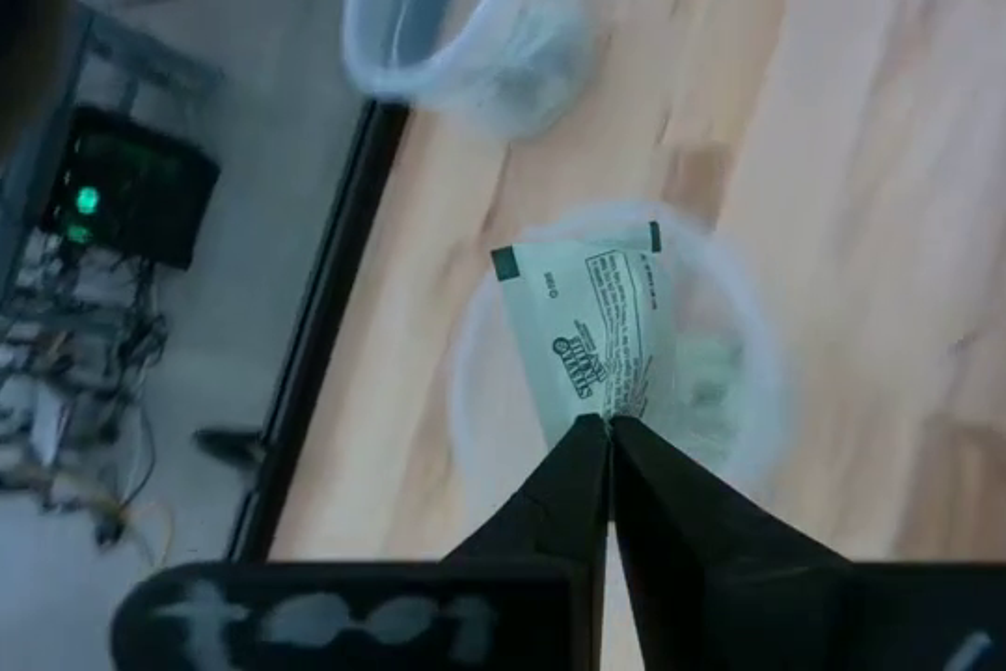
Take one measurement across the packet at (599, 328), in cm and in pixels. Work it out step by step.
Real size ~ 3.0 cm
Endpoints: (518, 349), (670, 311)
Size in the image = sqrt((670 - 518)**2 + (349 - 311)**2) = 157 px
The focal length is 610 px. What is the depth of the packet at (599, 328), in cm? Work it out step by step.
Depth = focal length * real size / size in the image = 610 * 3.0 / 157 = 11.7 cm
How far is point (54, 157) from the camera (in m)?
1.81
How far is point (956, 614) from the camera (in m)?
0.04
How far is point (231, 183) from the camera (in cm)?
208.4
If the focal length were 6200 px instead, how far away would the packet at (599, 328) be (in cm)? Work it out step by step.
Depth = focal length * real size / size in the image = 6200 * 3.0 / 157 = 118.5 cm
